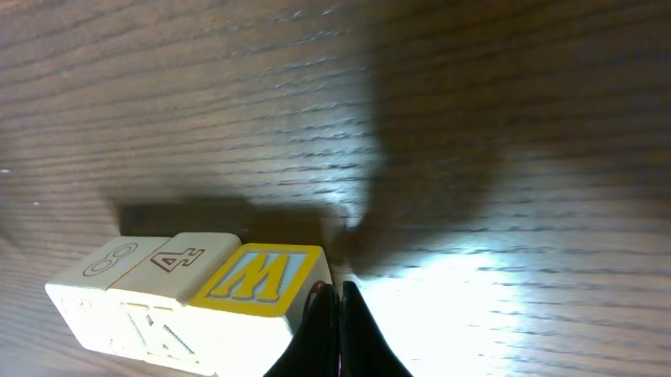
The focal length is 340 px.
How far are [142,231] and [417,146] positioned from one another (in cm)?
11.1

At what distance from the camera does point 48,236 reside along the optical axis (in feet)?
0.516

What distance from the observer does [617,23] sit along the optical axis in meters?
0.062

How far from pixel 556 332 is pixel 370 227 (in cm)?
5.8

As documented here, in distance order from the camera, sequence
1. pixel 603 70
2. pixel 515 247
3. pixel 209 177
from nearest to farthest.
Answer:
pixel 603 70 < pixel 515 247 < pixel 209 177

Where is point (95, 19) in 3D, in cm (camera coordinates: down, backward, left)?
(-4.9, -9.9, 6.9)

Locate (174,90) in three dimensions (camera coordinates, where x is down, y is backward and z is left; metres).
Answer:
(-0.029, -0.100, 0.047)

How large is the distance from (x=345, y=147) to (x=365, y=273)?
4.1cm

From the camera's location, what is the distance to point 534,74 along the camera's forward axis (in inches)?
2.71

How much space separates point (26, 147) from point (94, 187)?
0.112 ft

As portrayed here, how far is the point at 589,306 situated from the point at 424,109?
0.066m

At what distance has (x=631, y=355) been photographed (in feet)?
0.287

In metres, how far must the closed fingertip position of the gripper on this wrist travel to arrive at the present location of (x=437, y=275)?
0.032

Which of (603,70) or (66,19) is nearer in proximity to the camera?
(603,70)

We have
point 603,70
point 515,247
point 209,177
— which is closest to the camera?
point 603,70

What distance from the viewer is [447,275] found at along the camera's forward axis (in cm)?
9.6

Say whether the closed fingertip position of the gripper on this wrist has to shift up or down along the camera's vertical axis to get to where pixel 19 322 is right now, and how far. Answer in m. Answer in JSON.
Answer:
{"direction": "down", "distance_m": 0.049}

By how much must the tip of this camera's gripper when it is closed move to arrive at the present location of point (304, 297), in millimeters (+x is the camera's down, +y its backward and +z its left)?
(-5, 4, 7)

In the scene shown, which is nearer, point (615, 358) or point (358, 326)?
point (358, 326)

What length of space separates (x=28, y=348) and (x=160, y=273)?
0.211 meters

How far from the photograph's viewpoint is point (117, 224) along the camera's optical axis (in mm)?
136

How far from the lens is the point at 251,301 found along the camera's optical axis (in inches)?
3.43

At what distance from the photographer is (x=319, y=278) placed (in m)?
0.100

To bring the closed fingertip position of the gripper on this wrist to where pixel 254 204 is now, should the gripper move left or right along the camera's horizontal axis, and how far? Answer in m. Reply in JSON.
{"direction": "left", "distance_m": 0.025}

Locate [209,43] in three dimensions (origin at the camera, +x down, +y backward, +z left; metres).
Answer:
(-0.038, -0.090, 0.033)

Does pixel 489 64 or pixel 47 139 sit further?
pixel 47 139

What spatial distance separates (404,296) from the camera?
0.103 meters
